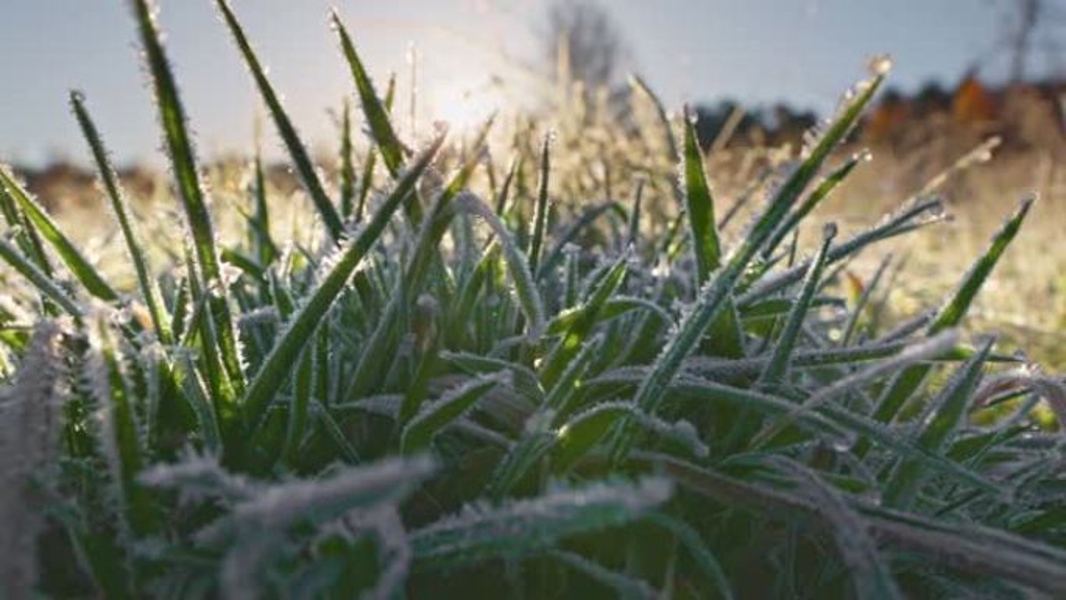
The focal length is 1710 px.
**Question:** Depth-wise, the spot at (580, 507) or the spot at (597, 388): which comes first?
**Answer:** The spot at (580, 507).

**Question:** what's the real distance the blade of grass at pixel (328, 295) to the spot at (597, 388)
**Answer:** 2.6in.

**Question:** How far off is the blade of grass at pixel (328, 295) from whoever took this picture?
**Answer:** 11.5in.

**Question:** Where along the depth axis is the spot at (458, 476), counting from the camera?
**Answer:** 12.7in.

**Question:** How much distance separates the camera from the spot at (630, 340)?
**Answer:** 13.8in.

**Question:** So how far is the spot at (458, 476) from the spot at (580, 507)?
**Answer:** 3.4in.

